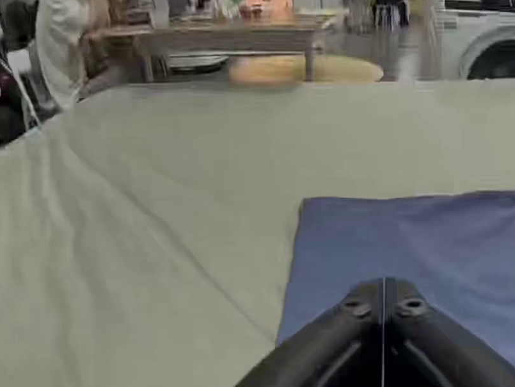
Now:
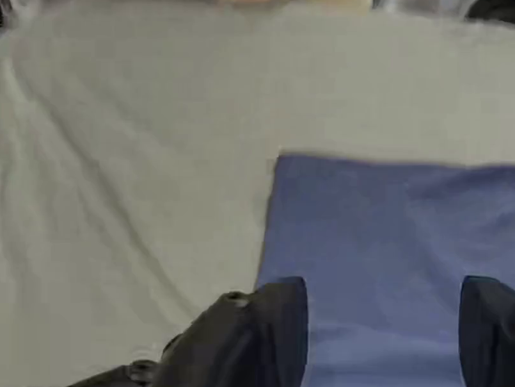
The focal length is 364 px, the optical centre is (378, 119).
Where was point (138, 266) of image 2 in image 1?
[196, 281]
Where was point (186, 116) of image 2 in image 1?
[226, 178]
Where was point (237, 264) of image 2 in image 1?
[277, 279]
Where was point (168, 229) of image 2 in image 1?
[219, 255]
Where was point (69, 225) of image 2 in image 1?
[138, 257]
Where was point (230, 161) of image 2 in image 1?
[264, 207]
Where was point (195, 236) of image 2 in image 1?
[240, 259]
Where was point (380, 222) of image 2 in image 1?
[383, 241]
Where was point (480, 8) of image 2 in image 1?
[482, 65]
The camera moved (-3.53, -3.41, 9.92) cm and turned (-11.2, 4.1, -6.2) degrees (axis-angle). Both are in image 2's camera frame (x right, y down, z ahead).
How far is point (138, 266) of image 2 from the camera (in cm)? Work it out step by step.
Same point in image 1: (196, 281)
Lens distortion: too large to triangulate
Depth ≈ 22.7 cm
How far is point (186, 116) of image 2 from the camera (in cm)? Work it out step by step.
Same point in image 1: (226, 178)
Lens distortion: too large to triangulate
Depth ≈ 39.6 cm
